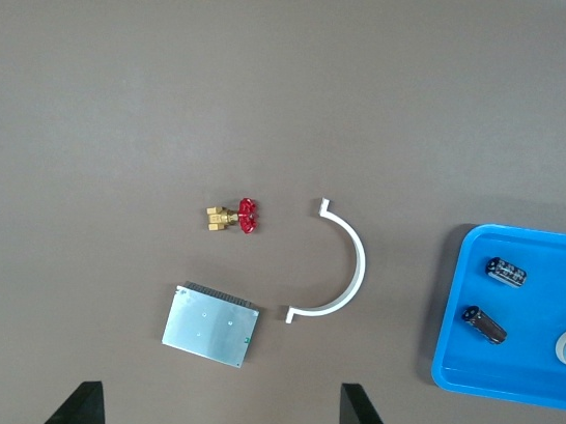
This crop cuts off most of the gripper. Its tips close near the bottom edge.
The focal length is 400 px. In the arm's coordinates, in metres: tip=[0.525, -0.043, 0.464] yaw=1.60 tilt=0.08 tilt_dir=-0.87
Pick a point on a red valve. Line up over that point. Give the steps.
Red valve: pixel (247, 213)
Where the gripper would land: (259, 251)
Gap right in the image: about -0.014 m
Gap up in the image: about 0.062 m
Image right, in the arm's axes = (cos(yaw), sin(yaw)) = (cos(1.60), sin(1.60)) = (-0.029, 1.000)
Image up, in the arm's axes = (-sin(yaw), cos(yaw)) = (-1.000, -0.029)
Move = gap right * image right + gap up * image up = -0.014 * (-0.029, 1.000) + 0.062 * (-1.000, -0.029) = (-0.062, -0.016) m
Goal = tip + move = (0.525, -0.043) + (-0.062, -0.016) = (0.463, -0.059) m
Length of the move = sqrt((-0.062)^2 + (-0.016)^2) = 0.064 m
Lined up already (within 0.02 m)? 0.064 >= 0.02, so no
